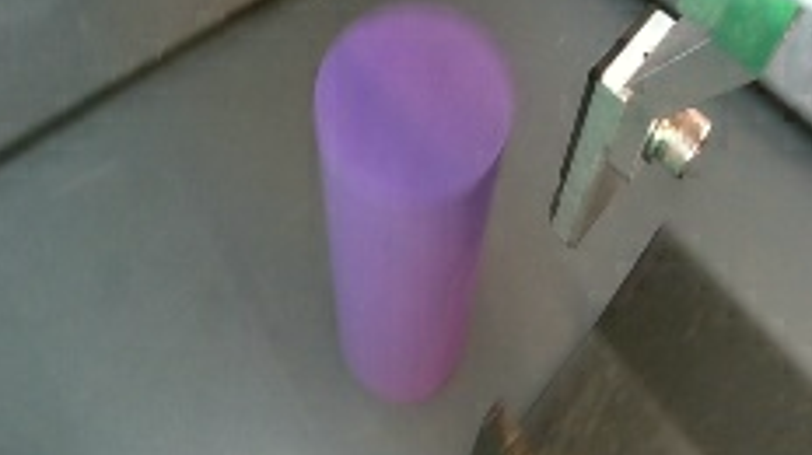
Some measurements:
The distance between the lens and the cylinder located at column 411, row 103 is 13.8 cm.
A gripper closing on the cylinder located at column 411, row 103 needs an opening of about 4.1 cm.
